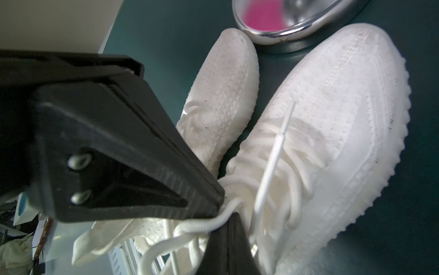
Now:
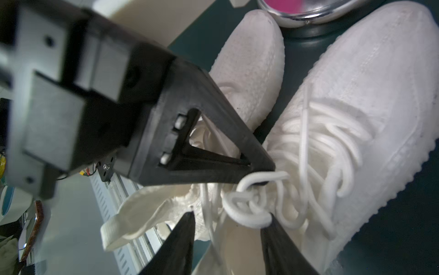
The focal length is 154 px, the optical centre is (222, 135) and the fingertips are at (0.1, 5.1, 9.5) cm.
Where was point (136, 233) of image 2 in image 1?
[104, 249]
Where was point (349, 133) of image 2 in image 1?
[304, 159]
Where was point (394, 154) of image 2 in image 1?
[349, 180]
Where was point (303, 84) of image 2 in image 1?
[269, 103]
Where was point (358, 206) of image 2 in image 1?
[315, 231]
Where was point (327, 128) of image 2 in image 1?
[285, 151]
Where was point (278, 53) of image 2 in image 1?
[252, 71]
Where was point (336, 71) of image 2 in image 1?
[297, 93]
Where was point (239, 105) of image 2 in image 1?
[207, 125]
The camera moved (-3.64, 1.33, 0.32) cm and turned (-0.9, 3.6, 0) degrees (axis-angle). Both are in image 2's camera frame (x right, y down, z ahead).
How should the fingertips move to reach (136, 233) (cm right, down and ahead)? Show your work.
Match in image 1: (104, 249)
Lens distortion: small
Corrected for the turn = (104, 249) rotated by (0.9, -3.6, 0) degrees = (89, 251)
Disparity in x = 89 - 136 = -47 px
Pixels from centre = 89 - 222 = -133 px
Depth = (focal length * move right - pixels from centre * move ahead) / disparity = (154 * (-3.64) - (-133) * 0.32) / (-47) = (-560.56 - (-42.56)) / (-47) = -518 / (-47) = 11.0 cm
Right of the camera ~ -6.1 cm
Down from the camera ~ 6.6 cm
From the fingertips = (right, down, depth) - fingertips = (-6.1, 6.6, 11.0) - (0.1, 5.1, 9.5) = (-6.2, 1.5, 1.5) cm
If I closed now, would that point be between the fingertips? no
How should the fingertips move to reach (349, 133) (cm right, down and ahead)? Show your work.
Match in image 1: (304, 159)
Lens distortion: small
Corrected for the turn = (304, 159) rotated by (0.9, -3.6, 0) degrees = (292, 156)
Disparity in x = 292 - 349 = -57 px
Pixels from centre = 292 - 222 = 70 px
Depth = (focal length * move right - pixels from centre * move ahead) / disparity = (154 * (-3.64) - 70 * 0.32) / (-57) = (-560.56 - 22.4) / (-57) = -582.96 / (-57) = 10.2 cm
Right of the camera = (x - centre x) * depth / focal length = (349 - 222) * 10.2 / 154 = 8.4 cm
Down from the camera = (y - centre y) * depth / focal length = (133 - 135) * 10.2 / 154 = -0.1 cm
From the fingertips = (right, down, depth) - fingertips = (8.4, -0.1, 10.2) - (0.1, 5.1, 9.5) = (8.3, -5.2, 0.7) cm
If I closed now, would that point be between the fingertips? no
